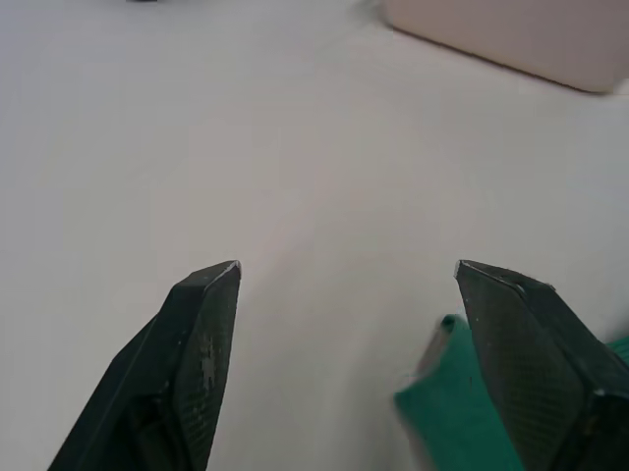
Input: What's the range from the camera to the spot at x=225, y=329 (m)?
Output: About 0.084 m.
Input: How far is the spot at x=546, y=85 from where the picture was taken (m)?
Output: 0.305 m from the camera.
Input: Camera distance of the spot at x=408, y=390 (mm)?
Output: 139 mm from the camera.
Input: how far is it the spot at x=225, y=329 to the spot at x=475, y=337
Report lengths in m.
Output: Straight line: 0.059 m.
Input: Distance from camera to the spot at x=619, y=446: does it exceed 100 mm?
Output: No
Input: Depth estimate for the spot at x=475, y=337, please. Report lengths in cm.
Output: It's 9.2 cm away.
